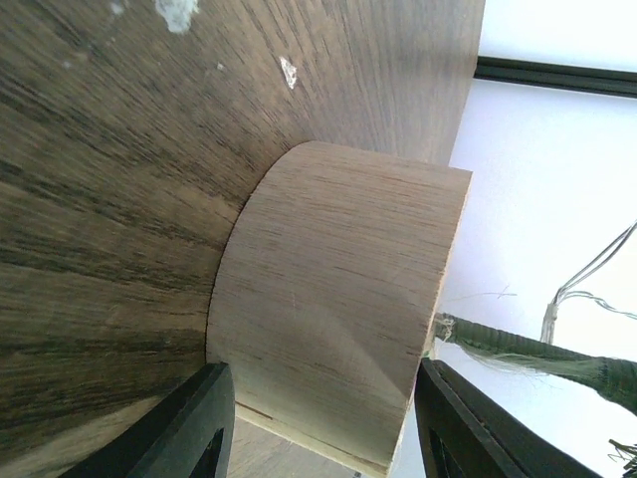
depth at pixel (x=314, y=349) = 8.4 cm.
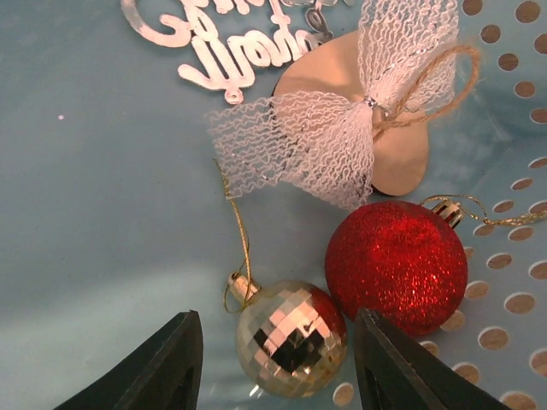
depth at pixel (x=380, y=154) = 13.6 cm.
